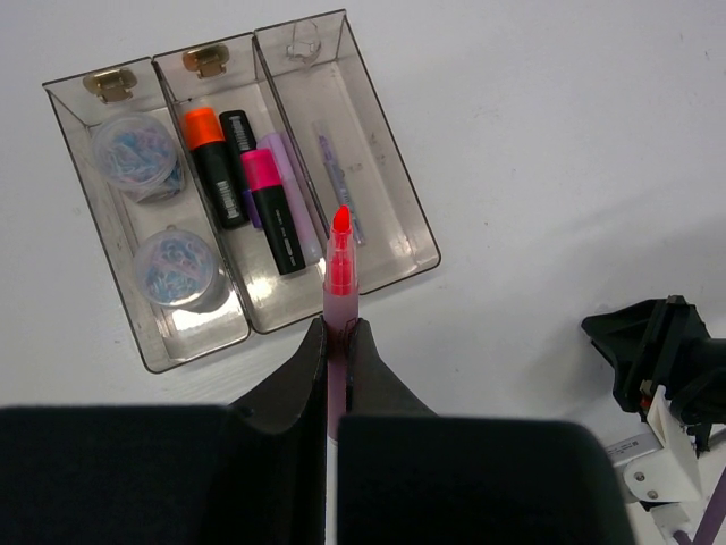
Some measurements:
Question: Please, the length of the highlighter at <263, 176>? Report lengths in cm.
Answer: 10.3 cm

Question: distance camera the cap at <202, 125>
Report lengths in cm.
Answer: 37.8 cm

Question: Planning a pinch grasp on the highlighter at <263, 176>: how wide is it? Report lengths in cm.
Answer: 2.3 cm

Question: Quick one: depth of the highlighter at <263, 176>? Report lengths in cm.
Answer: 36.5 cm

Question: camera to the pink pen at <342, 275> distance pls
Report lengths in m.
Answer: 0.127 m

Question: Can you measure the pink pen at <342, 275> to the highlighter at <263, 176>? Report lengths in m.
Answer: 0.262 m

